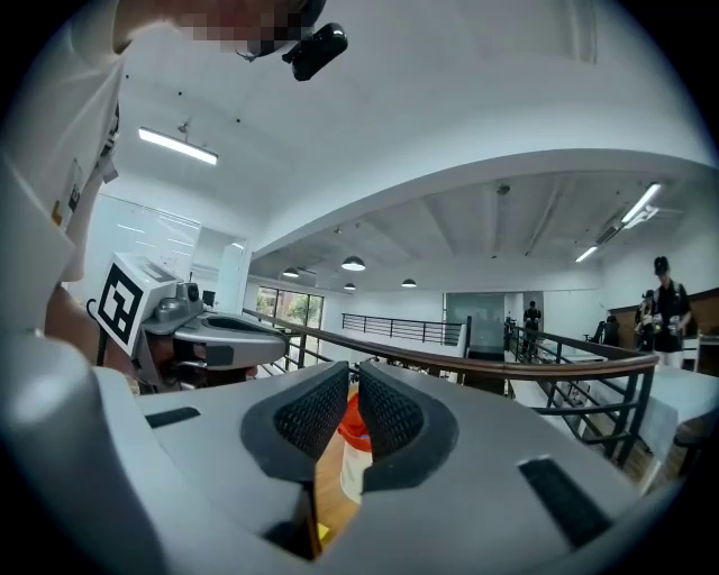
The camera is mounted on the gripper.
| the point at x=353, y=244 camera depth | 579 centimetres |
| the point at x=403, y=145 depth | 124 centimetres |
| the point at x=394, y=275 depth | 744 centimetres |
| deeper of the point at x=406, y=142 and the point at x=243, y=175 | the point at x=243, y=175 |
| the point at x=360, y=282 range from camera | 835 centimetres |
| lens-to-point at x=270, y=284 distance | 629 centimetres |
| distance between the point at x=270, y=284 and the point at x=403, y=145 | 644 centimetres |
